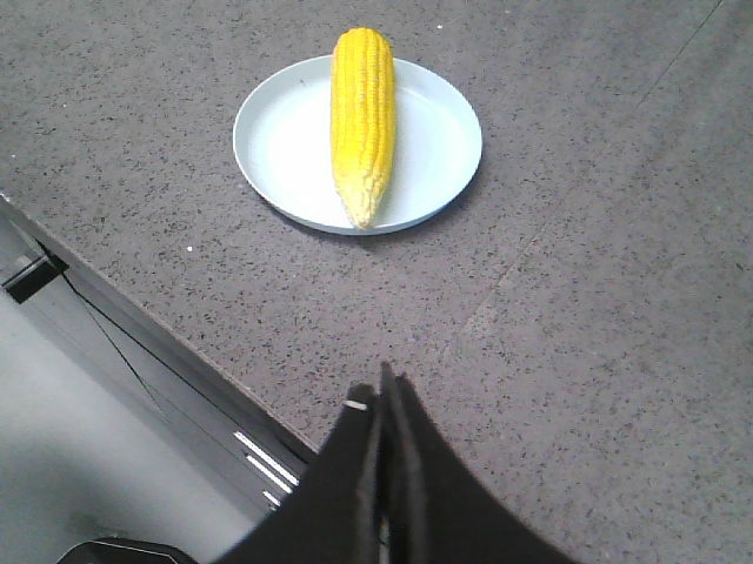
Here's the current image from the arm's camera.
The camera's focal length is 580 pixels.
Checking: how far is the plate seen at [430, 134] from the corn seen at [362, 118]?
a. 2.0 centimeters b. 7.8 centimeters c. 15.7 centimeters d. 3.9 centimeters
b
